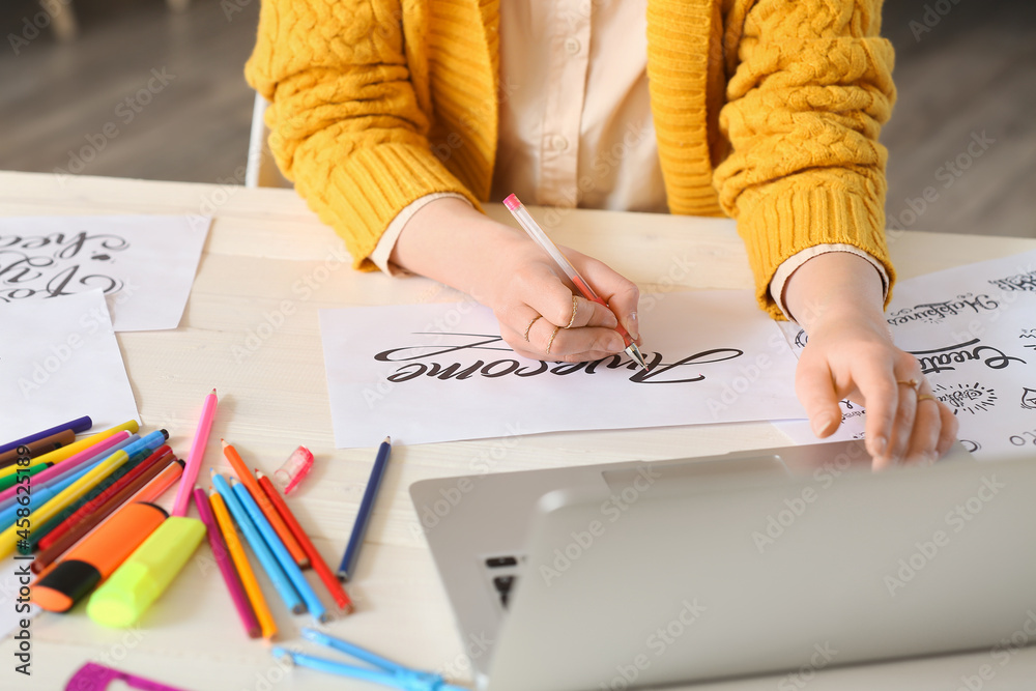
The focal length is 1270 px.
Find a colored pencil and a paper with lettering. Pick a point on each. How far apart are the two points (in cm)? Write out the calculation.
Colored pencil: at (117, 507), depth: about 66.5 cm
Paper with lettering: at (536, 395), depth: about 77.9 cm
Difference in the image plane: about 22.8 cm
Depth difference = 77.9 - 66.5 = 11.4 cm
Distance = sqrt(difference in the image plane^2 + depth difference^2) = sqrt(22.8^2 + 11.4^2) = 25.5 cm
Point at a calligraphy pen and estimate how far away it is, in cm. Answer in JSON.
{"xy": [568, 269], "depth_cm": 81.9}
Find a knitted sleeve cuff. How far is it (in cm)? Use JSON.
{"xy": [806, 227], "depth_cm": 87.1}
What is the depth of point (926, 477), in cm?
52.9
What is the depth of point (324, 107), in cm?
94.5
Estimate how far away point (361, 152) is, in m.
0.940
